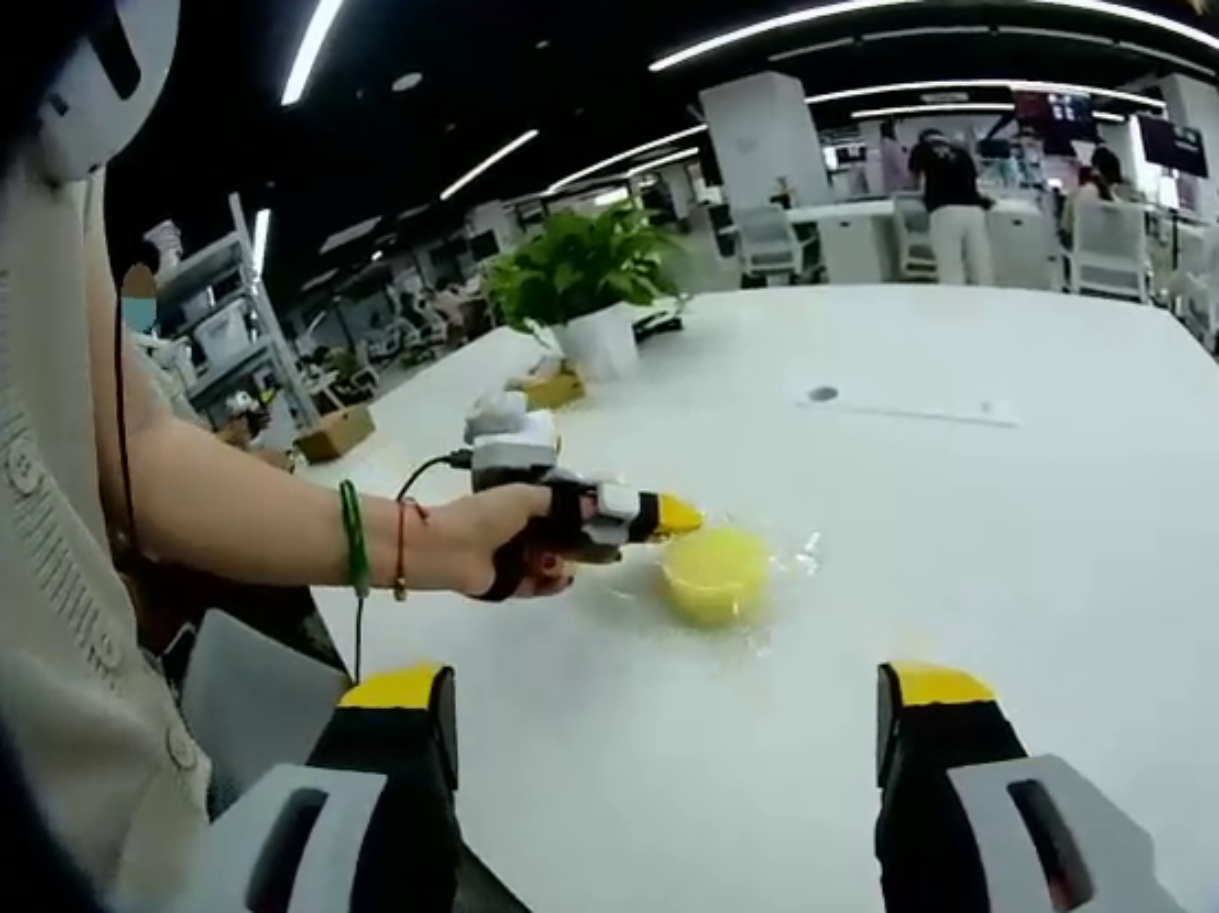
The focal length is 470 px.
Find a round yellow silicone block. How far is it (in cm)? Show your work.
Position in the image: (718, 564)
Edge pixels: (666, 582), (767, 571)
Size in the image = √((767 - 666)² + (582 - 571)²) = 102 px
Actual size ≈ 7.2 cm
Depth = focal length · actual size / size in the image = 470 · 7.2 / 102 = 33.2 cm
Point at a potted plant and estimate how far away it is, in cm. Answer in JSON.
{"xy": [590, 267], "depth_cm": 74.1}
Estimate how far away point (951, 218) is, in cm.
203.0
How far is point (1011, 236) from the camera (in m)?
1.960
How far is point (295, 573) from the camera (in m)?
0.225
